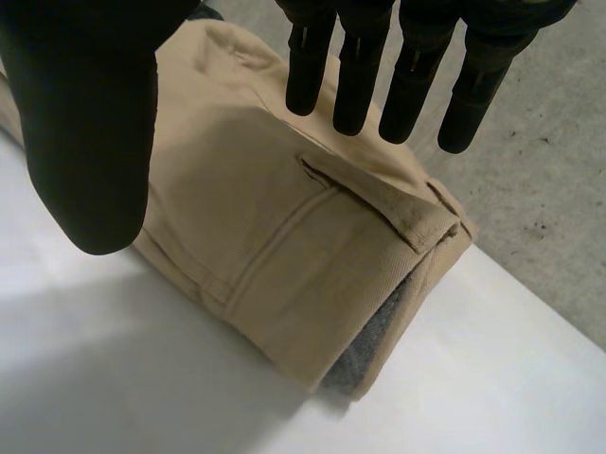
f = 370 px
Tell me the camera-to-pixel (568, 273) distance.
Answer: 49.6 cm
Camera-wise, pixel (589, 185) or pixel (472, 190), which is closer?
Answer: Pixel (589, 185)
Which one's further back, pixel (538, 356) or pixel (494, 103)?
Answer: Pixel (494, 103)
